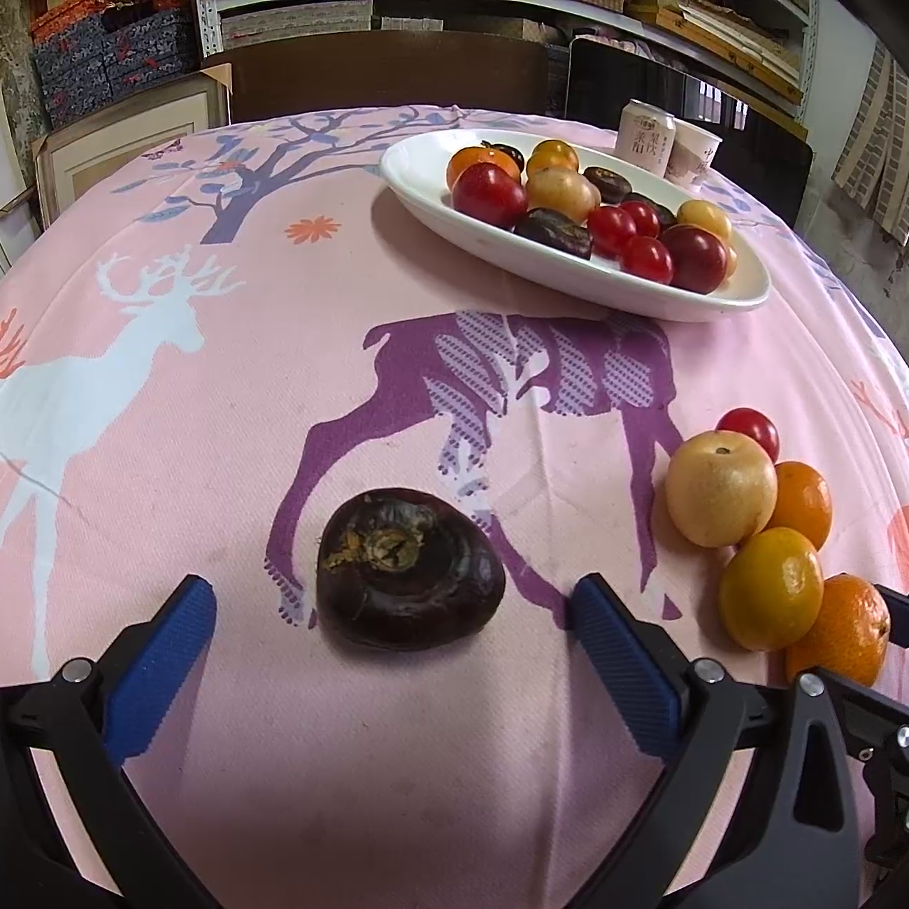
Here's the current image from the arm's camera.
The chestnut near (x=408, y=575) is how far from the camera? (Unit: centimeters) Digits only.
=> 9.7
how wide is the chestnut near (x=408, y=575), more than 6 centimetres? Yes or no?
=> no
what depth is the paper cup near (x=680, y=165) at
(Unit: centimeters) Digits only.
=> 32.9
